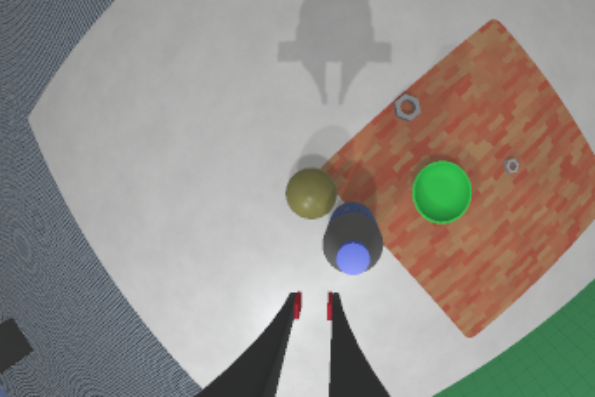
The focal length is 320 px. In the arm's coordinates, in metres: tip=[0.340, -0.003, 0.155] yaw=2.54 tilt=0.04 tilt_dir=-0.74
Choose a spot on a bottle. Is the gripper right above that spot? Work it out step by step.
Bottle: at (352, 232)
Going straight down, the gripper lands at: (334, 226)
Error right in the image ≈ 0.018 m
Error up in the image ≈ -0.002 m
Image right, in the arm's axes = (cos(yaw), sin(yaw)) = (cos(2.54), sin(2.54)) = (-0.824, 0.566)
Image up, in the arm's axes = (-sin(yaw), cos(yaw)) = (-0.566, -0.824)
Move = error right × image right + error up × image up = 0.018 × (-0.824, 0.566) + (-0.002) × (-0.566, -0.824) = (-0.014, 0.012) m
Target = tip + move = (0.340, -0.003) + (-0.014, 0.012) = (0.326, 0.009) m
Distance to move = √((-0.014)² + 0.012²) = 0.018 m
Lined up (within 0.02 m)? 0.018 < 0.02, so yes
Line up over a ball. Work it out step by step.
Ball: at (312, 194)
Going straight down, the gripper lands at: (334, 226)
Error right in the image ≈ -0.029 m
Error up in the image ≈ 0.027 m
Image right, in the arm's axes = (cos(yaw), sin(yaw)) = (cos(2.54), sin(2.54)) = (-0.824, 0.566)
Image up, in the arm's axes = (-sin(yaw), cos(yaw)) = (-0.566, -0.824)
Move = error right × image right + error up × image up = -0.029 × (-0.824, 0.566) + 0.027 × (-0.566, -0.824) = (0.009, -0.039) m
Target = tip + move = (0.340, -0.003) + (0.009, -0.039) = (0.349, -0.042) m
Distance to move = √(0.009² + (-0.039)²) = 0.040 m
Already lined up (within 0.02 m)? 0.040 ≥ 0.02, so no
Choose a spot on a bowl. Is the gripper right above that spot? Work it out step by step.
Bowl: at (442, 192)
Going straight down, the gripper lands at: (334, 226)
Error right in the image ≈ 0.146 m
Error up in the image ≈ 0.028 m
Image right, in the arm's axes = (cos(yaw), sin(yaw)) = (cos(2.54), sin(2.54)) = (-0.824, 0.566)
Image up, in the arm's axes = (-sin(yaw), cos(yaw)) = (-0.566, -0.824)
Move = error right × image right + error up × image up = 0.146 × (-0.824, 0.566) + 0.028 × (-0.566, -0.824) = (-0.136, 0.060) m
Target = tip + move = (0.340, -0.003) + (-0.136, 0.060) = (0.204, 0.057) m
Distance to move = √((-0.136)² + 0.060²) = 0.149 m
Lined up (within 0.02 m)? 0.149 ≥ 0.02, so no
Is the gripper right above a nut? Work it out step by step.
Nut: at (406, 100)
Going straight down, the gripper lands at: (334, 226)
Error right in the image ≈ 0.089 m
Error up in the image ≈ 0.152 m
Image right, in the arm's axes = (cos(yaw), sin(yaw)) = (cos(2.54), sin(2.54)) = (-0.824, 0.566)
Image up, in the arm's axes = (-sin(yaw), cos(yaw)) = (-0.566, -0.824)
Move = error right × image right + error up × image up = 0.089 × (-0.824, 0.566) + 0.152 × (-0.566, -0.824) = (-0.159, -0.075) m
Target = tip + move = (0.340, -0.003) + (-0.159, -0.075) = (0.181, -0.078) m
Distance to move = √((-0.159)² + (-0.075)²) = 0.176 m
Lined up (within 0.02 m)? 0.176 ≥ 0.02, so no
